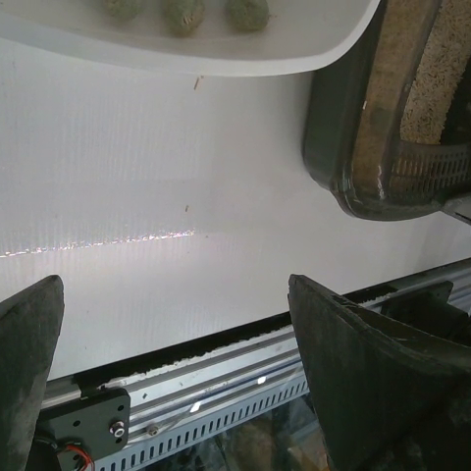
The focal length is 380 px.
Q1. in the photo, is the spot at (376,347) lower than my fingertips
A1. yes

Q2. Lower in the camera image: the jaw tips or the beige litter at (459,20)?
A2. the jaw tips

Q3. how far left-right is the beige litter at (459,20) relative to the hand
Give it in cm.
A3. right: 29.0 centimeters

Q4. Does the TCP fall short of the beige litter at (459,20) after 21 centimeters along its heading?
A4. yes

